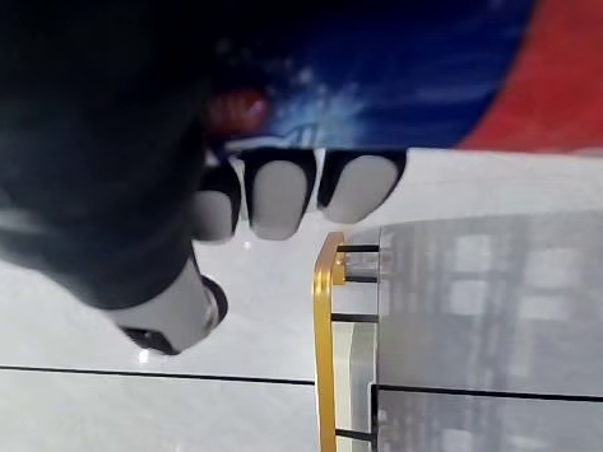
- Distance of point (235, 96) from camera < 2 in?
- No
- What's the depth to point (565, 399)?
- About 15.2 in
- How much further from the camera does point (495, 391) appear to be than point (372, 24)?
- About 12.8 in
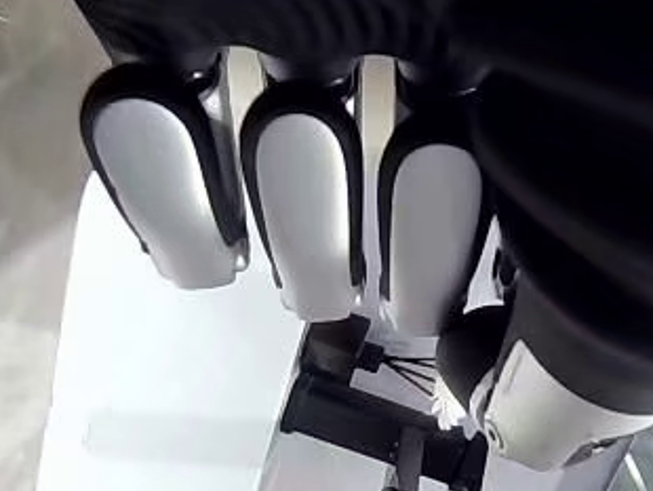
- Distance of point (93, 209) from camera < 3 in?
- No
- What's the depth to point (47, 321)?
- About 6.2 in
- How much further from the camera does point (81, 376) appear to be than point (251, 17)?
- About 4.0 in
